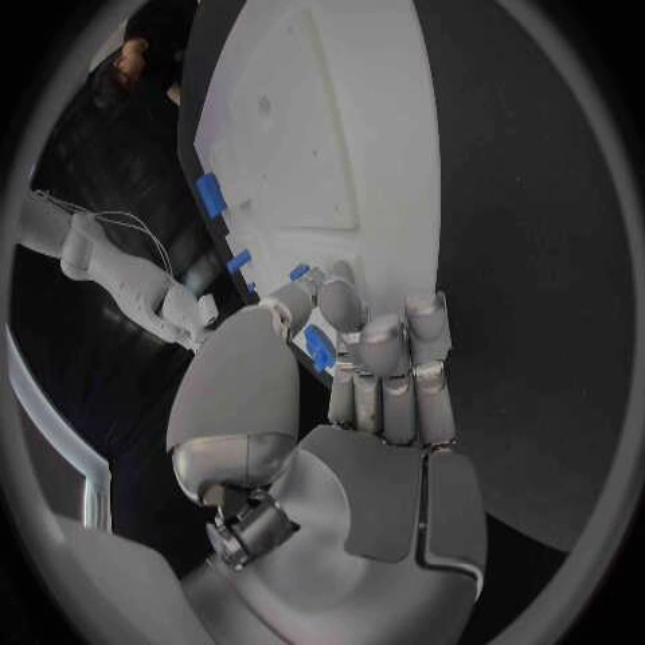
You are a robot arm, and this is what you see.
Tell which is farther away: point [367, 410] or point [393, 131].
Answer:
Point [367, 410]
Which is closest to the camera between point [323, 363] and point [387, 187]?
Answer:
Point [387, 187]
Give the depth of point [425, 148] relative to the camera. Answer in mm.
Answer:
About 61mm
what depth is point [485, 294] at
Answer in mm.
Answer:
About 75mm
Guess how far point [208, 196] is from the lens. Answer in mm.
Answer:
About 236mm
